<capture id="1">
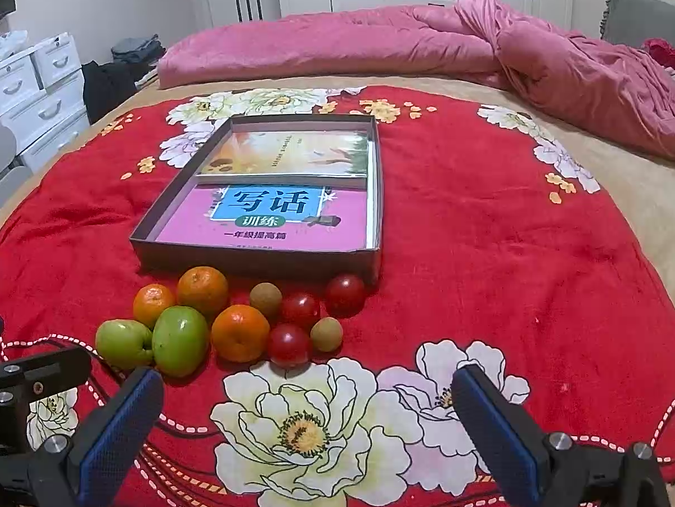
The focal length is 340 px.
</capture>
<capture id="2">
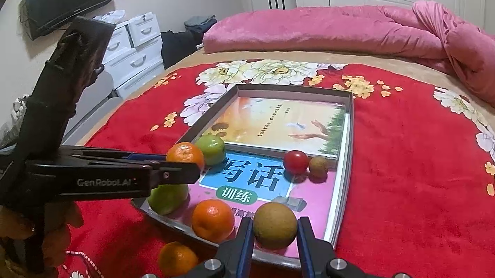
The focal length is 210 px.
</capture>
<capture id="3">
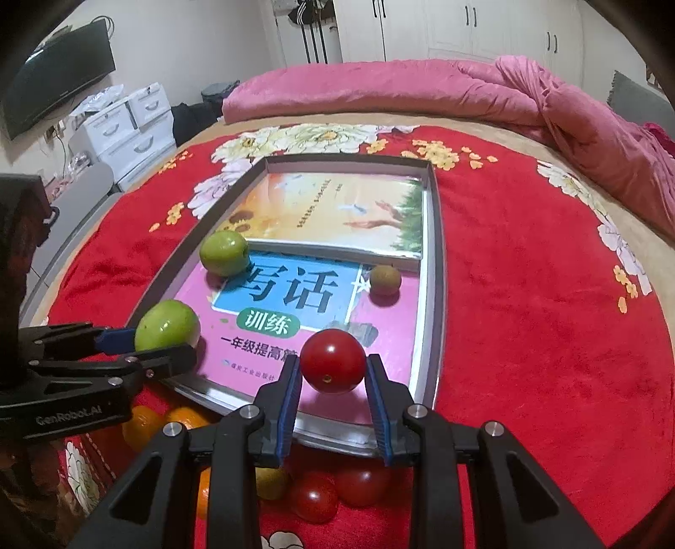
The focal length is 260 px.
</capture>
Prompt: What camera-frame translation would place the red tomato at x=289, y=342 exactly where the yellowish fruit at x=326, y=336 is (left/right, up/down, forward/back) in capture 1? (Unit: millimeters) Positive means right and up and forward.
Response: [26, 4, 5]

